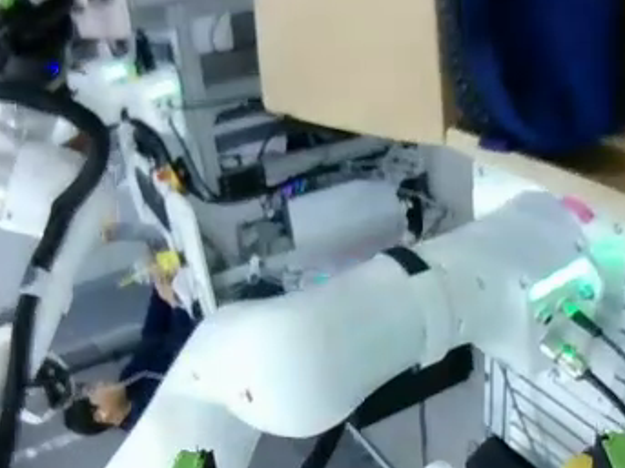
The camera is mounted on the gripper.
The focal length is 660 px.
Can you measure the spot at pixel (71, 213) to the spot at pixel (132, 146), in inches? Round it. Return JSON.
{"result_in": 88}
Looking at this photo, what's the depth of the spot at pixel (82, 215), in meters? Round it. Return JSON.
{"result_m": 0.62}
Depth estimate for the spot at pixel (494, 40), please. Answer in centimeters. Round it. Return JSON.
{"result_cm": 35}
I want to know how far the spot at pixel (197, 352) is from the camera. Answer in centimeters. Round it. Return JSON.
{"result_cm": 56}
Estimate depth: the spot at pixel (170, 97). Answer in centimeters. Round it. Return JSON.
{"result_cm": 195}
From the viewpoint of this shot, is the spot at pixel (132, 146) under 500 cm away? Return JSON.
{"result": true}
